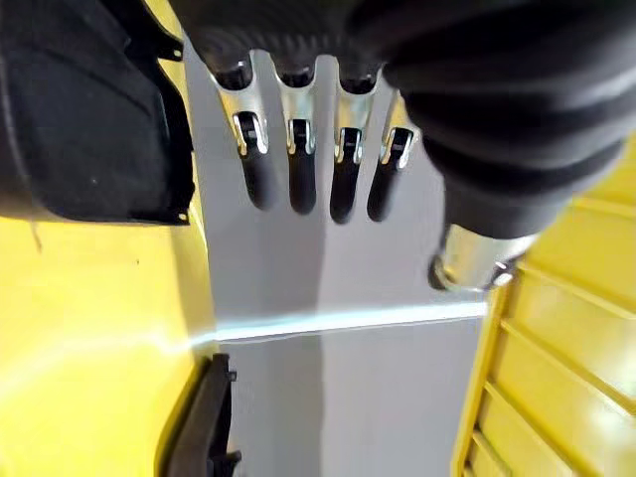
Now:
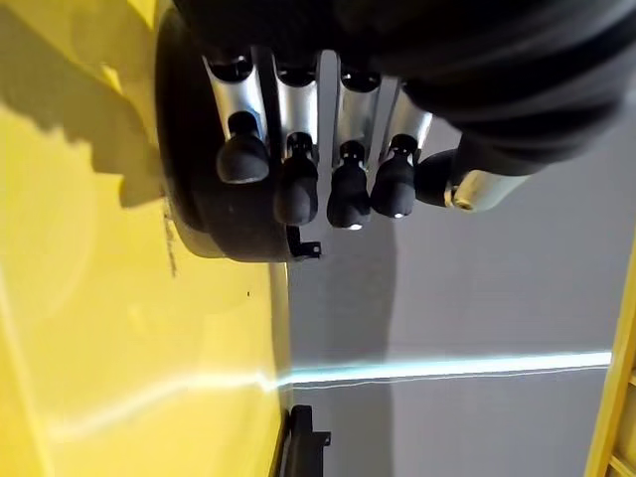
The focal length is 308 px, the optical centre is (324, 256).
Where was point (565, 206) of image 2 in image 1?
hidden
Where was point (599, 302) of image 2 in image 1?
hidden
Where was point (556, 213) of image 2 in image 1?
hidden
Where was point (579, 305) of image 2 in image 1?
hidden
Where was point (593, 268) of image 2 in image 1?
hidden
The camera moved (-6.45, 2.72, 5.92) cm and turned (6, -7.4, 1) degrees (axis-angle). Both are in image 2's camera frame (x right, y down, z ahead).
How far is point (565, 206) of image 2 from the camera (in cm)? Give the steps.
Same point in image 1: hidden, so can't triangulate
Estimated depth ≈ 72.3 cm
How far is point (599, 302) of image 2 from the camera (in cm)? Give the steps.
Same point in image 1: hidden, so can't triangulate
Estimated depth ≈ 77.7 cm
